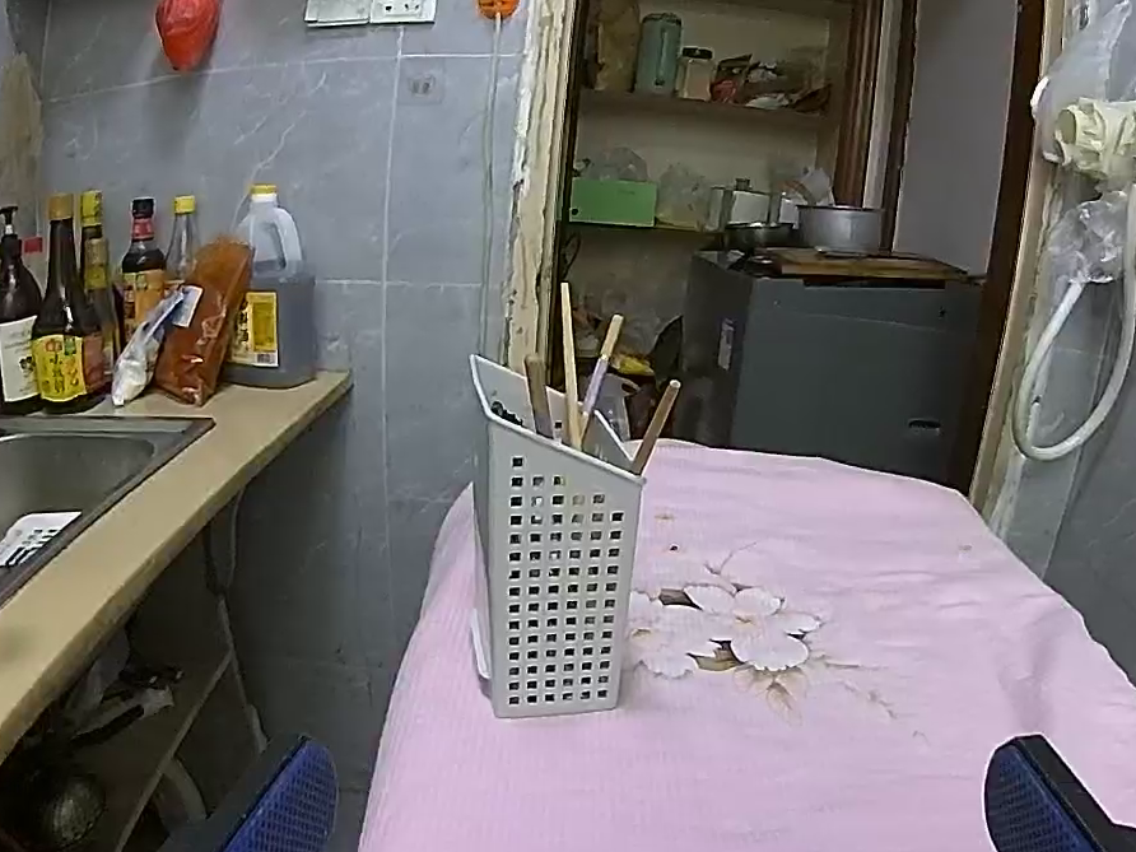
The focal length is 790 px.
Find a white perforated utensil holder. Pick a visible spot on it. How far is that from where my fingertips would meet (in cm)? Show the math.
Where the fingertips would meet: at (660, 723), depth ≈ 13.1 cm
White perforated utensil holder: at (557, 512), depth ≈ 36.3 cm
Ahead = object depth - fingertip depth = 36.3 - 13.1 = 23.2 cm
Right of the fingertips ≈ -4.8 cm
Down from the fingertips ≈ -3.8 cm
Straight-line distance = √(ahead² + right² + down²) = √(23.2² + (-4.8)² + (-3.8)²) = 24.0 cm
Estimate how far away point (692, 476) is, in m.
0.708
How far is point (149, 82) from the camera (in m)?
0.771
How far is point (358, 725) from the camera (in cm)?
119.8
